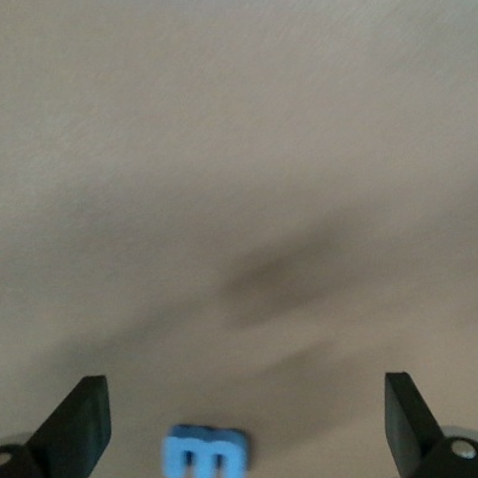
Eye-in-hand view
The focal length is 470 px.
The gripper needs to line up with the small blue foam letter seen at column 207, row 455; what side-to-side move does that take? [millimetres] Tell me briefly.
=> It comes to 21 millimeters to the left.
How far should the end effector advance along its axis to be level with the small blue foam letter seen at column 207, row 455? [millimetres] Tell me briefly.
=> Still 39 millimeters.
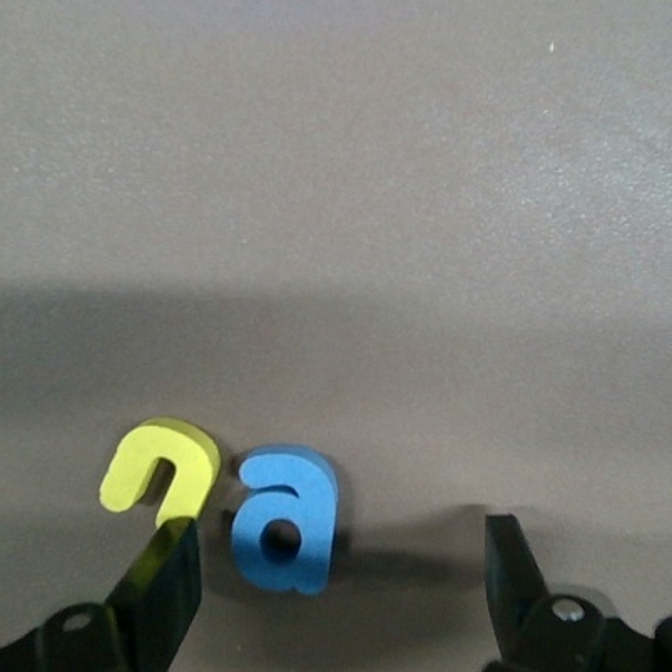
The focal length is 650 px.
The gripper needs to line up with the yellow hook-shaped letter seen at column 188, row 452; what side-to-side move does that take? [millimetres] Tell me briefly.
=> It comes to 35 millimeters to the left.
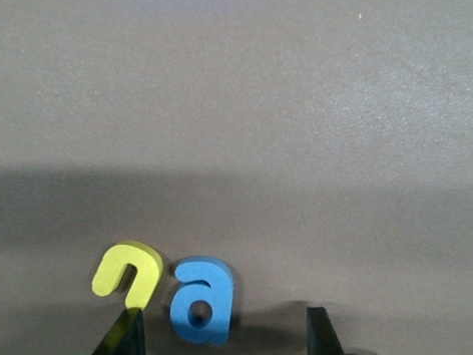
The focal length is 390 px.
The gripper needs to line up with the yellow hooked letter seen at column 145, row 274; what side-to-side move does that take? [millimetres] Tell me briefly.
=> It comes to 30 millimeters to the left.
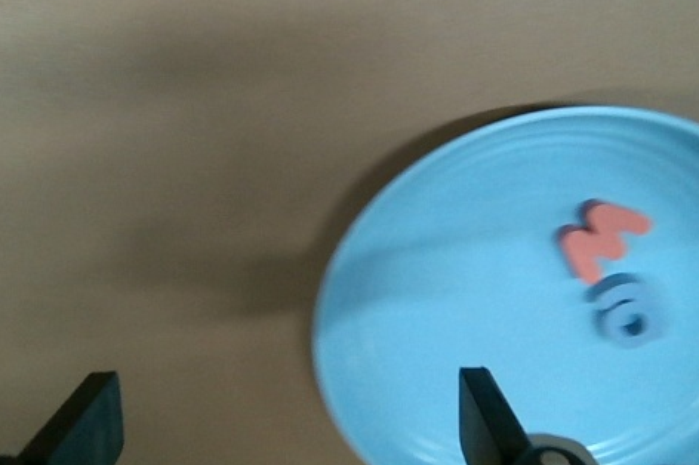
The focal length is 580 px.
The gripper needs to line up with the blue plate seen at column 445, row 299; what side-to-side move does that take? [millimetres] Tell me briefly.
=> It comes to 61 millimeters to the right.
